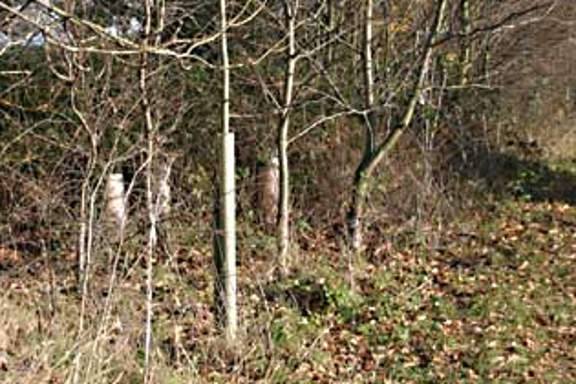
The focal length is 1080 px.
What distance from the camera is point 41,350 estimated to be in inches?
233

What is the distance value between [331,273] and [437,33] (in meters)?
3.15

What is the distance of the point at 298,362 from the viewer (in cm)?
766

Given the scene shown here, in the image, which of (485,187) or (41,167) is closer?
(41,167)

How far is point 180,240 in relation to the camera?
8.98 m

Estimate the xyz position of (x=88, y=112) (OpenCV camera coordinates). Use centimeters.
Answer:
(-142, -57, 777)

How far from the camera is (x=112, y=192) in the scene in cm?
790

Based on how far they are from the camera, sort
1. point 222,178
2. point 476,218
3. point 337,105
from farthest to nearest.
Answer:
point 476,218, point 337,105, point 222,178

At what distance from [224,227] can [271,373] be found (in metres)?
1.24

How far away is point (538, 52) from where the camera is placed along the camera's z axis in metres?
15.9

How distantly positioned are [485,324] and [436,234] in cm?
318

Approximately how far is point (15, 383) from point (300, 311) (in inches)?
150

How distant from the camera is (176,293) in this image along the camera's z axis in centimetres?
822

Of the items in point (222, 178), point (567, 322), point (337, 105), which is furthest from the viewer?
point (337, 105)

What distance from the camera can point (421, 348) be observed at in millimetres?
8343

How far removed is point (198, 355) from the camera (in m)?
7.36

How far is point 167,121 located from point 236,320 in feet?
8.98

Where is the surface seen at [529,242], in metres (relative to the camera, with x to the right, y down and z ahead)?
(2.84, 0.59, 12.72)

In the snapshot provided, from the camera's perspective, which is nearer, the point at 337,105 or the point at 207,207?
the point at 207,207

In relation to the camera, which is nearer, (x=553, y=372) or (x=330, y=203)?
(x=553, y=372)

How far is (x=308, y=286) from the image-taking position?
30.2 ft

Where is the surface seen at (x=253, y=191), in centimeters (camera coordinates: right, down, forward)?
(-38, -1, 1188)

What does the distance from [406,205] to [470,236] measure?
3.16ft
